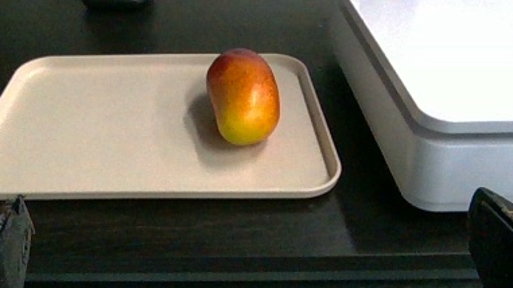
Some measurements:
- What's the horizontal offset of the beige tray near [105, 140] from the tool tip in this view?
- 8.7 centimetres to the left
- Along the approach vector, what's the offset from the TCP to the mango near [244, 97]?
- 30.4 centimetres
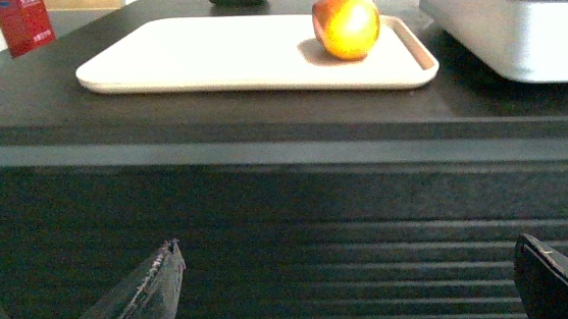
- What's the horizontal offset of the white scale near [525, 19] from the tool tip in this view?
- 14.0 centimetres to the right
- Along the approach vector, what's the offset from the TCP to the dark red mango near [345, 23]?
- 30.2 centimetres
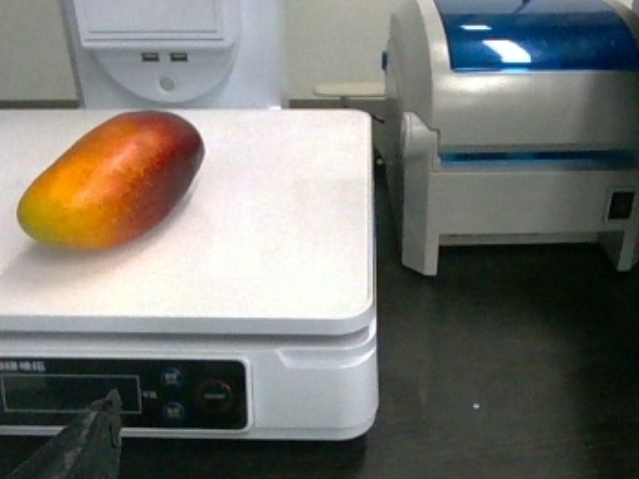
- What's the horizontal offset of the dark red mango near [114, 180] from the tool tip in this view?
- 12.8 centimetres to the left
- Along the approach vector, what's the offset from the TCP to the dark red mango near [114, 180]?
- 26.3 centimetres
